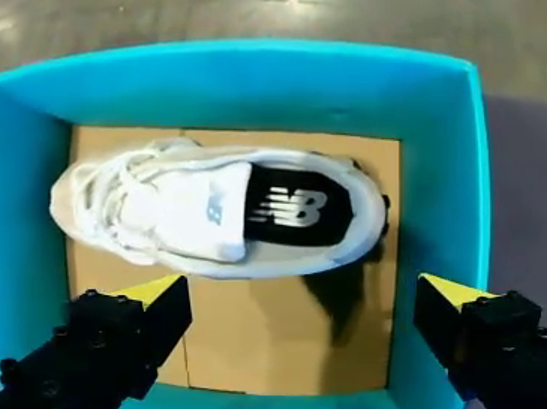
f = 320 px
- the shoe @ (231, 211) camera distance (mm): 175
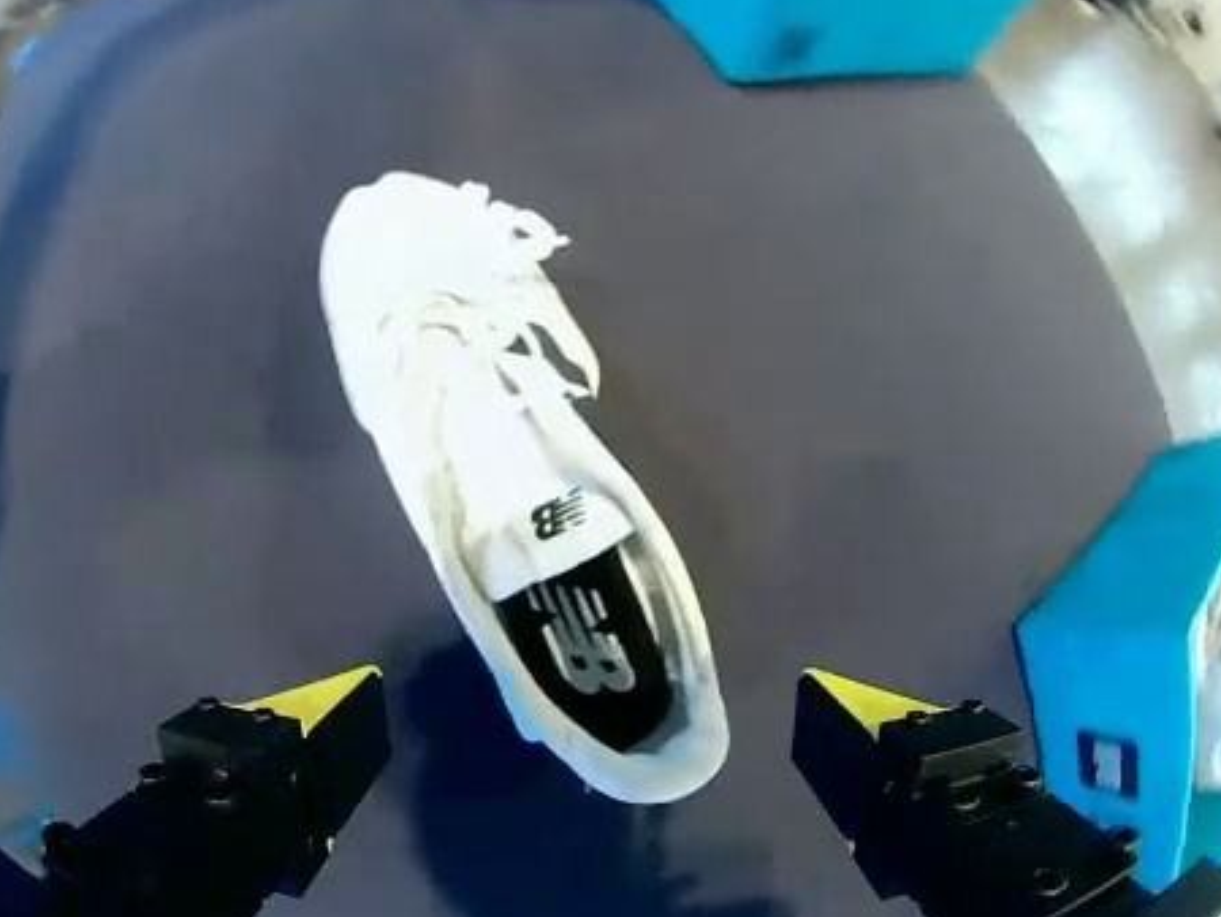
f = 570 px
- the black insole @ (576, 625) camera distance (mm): 228
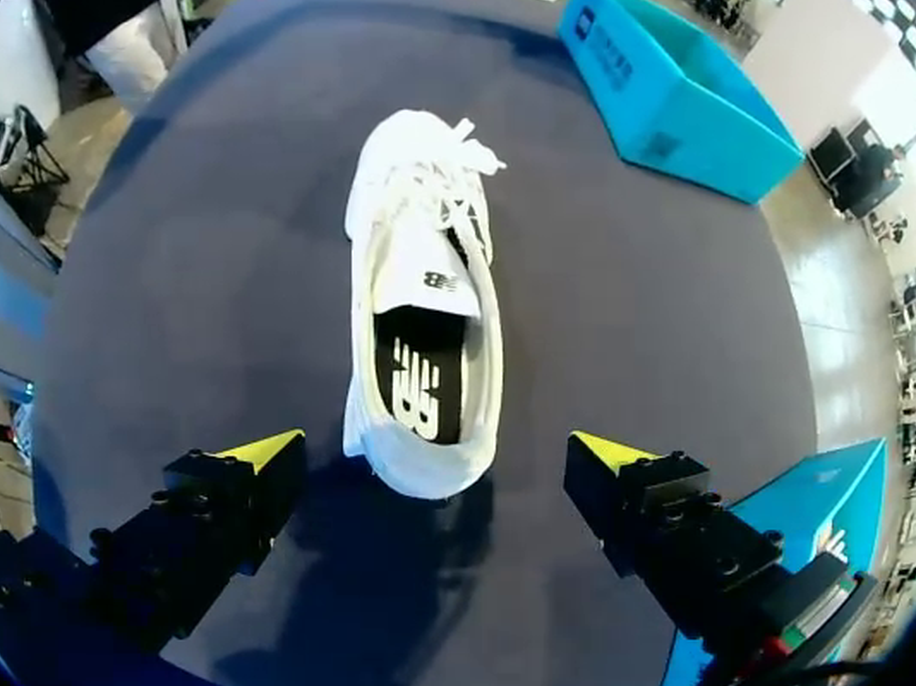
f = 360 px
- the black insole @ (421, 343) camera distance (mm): 220
